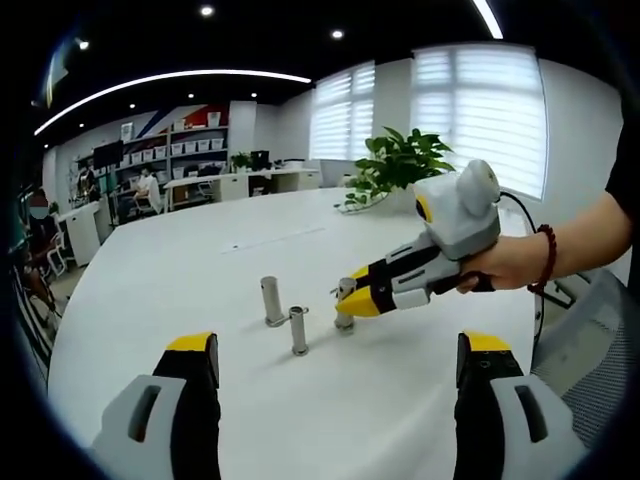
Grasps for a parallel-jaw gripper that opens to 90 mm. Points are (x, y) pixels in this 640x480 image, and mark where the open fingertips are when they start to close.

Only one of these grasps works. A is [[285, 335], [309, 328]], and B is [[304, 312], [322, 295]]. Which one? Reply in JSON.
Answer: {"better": "A", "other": "misses"}

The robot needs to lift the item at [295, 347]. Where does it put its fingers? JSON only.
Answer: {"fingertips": [[281, 332], [314, 330]]}

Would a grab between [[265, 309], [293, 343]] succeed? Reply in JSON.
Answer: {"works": false, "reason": "finger_hits_object"}

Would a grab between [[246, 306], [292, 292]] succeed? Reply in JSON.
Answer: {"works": true}

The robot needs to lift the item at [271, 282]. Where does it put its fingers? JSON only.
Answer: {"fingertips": [[255, 302], [288, 299]]}

